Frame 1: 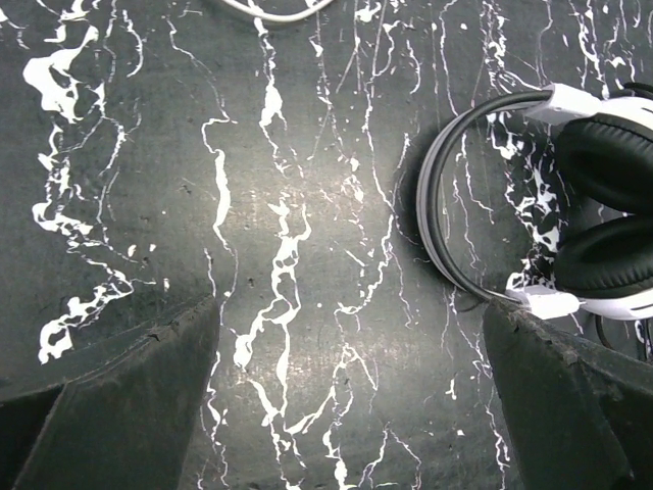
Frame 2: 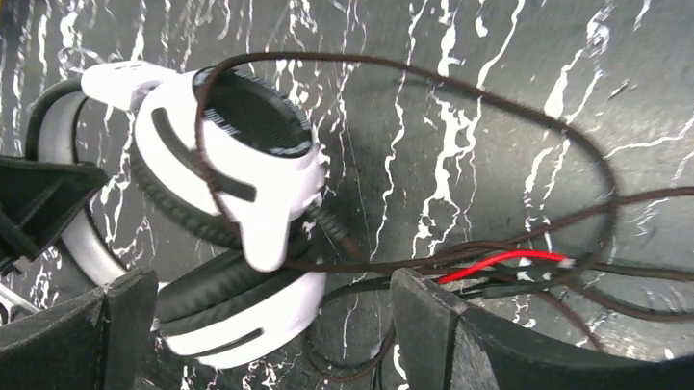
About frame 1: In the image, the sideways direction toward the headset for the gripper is right.
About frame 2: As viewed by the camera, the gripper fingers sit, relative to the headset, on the right.
